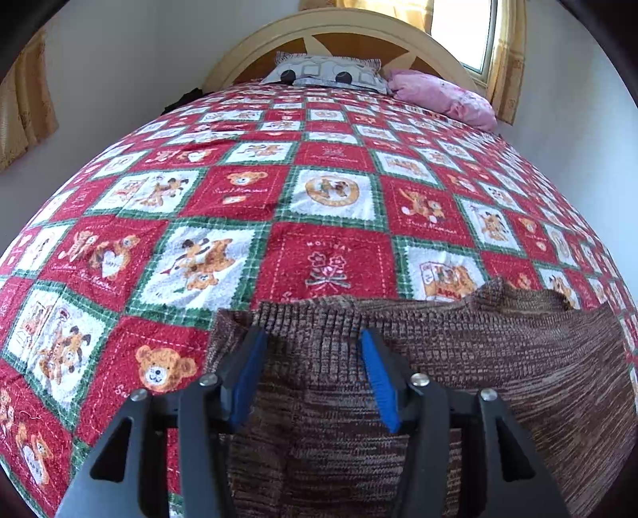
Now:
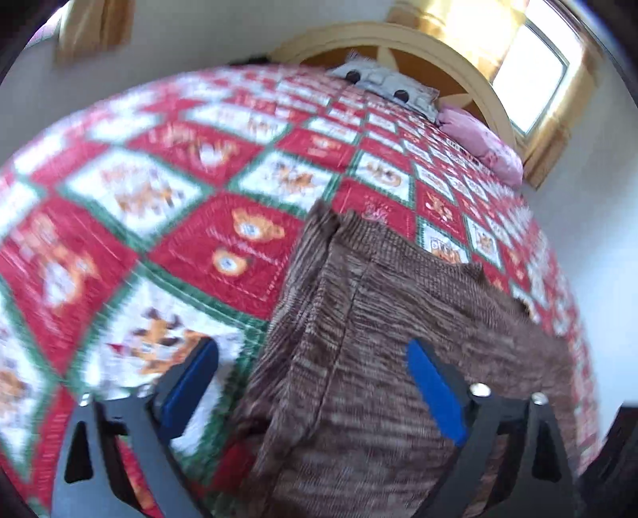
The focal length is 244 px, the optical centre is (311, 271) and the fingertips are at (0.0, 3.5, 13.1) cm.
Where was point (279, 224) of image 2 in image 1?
[187, 352]
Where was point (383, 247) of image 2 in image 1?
[323, 350]
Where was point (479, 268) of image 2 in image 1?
[497, 286]
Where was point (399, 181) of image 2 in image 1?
[357, 192]
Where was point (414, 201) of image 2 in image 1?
[384, 215]
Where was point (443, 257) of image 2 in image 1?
[444, 291]
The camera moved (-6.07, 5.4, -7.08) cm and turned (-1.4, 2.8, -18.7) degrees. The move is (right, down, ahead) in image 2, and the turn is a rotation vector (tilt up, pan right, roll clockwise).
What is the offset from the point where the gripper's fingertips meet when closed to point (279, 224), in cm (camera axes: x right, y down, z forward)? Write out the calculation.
Match in image 1: (187, 352)
Lens distortion: too large to triangulate
Depth by eye ≈ 18.6 cm
Right of the camera = (x − centre x) × depth ÷ focal length = (279 − 311) × 18.6 ÷ 244 = -2.4 cm
Down from the camera = (y − centre y) × depth ÷ focal length = (224 − 271) × 18.6 ÷ 244 = -3.6 cm
From the fingertips = (right, down, depth) − fingertips = (-2.4, -3.6, 18.6) − (0.0, 3.5, 13.1) = (-2.4, -7.1, 5.5) cm
Would the fingertips close on that exact spot? no
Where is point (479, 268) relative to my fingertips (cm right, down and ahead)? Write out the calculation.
Match in image 1: (497, 286)
Lens distortion: too large to triangulate
Depth by eye ≈ 21.5 cm
Right of the camera ≈ 17.8 cm
Down from the camera ≈ -0.3 cm
From the fingertips = (right, down, depth) − fingertips = (17.8, -0.3, 21.5) − (0.0, 3.5, 13.1) = (17.8, -3.8, 8.4) cm
Would the fingertips close on that exact spot? no
